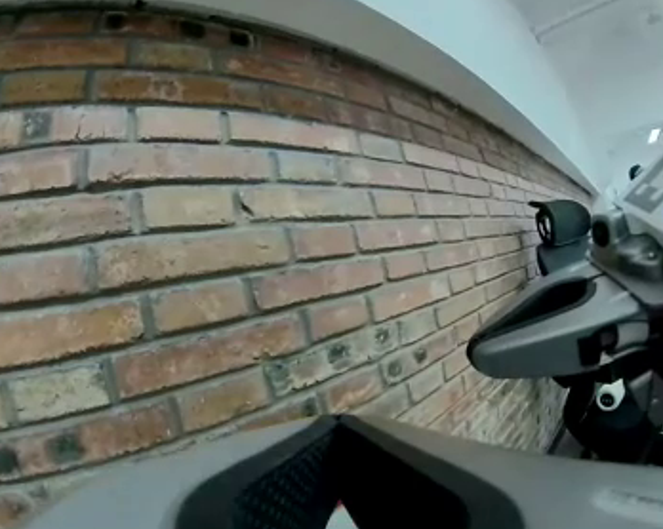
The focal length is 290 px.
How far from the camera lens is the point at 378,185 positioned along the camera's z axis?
1.710 feet

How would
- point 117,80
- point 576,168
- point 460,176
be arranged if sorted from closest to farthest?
point 117,80 < point 460,176 < point 576,168

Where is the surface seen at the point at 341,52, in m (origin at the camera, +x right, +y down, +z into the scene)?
(0.022, -0.439, 0.521)

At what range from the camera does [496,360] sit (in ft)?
0.507

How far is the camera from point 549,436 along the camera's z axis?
1014mm

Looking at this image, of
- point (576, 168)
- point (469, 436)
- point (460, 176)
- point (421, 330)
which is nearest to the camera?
point (421, 330)

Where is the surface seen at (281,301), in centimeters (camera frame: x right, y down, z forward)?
(-6.7, 4.9, 37.5)

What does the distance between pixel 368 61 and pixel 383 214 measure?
0.362m

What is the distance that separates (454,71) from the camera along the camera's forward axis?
553mm

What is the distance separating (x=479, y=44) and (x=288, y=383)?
961 mm

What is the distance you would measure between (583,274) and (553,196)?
5.595ft

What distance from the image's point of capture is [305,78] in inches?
18.02

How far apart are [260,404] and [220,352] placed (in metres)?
0.085

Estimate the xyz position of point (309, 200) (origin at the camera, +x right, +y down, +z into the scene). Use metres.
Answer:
(-0.033, -0.097, 0.428)

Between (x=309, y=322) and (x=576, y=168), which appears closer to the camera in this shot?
(x=309, y=322)

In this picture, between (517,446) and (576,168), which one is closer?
(517,446)

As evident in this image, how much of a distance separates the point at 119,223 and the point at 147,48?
25.8 cm

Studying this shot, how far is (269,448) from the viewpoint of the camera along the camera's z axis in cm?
8.1

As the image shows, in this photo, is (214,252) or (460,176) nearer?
(214,252)

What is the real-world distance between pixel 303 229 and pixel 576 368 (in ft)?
1.161

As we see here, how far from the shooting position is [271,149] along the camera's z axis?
402 millimetres

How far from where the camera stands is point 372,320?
1.530 ft

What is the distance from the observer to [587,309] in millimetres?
128
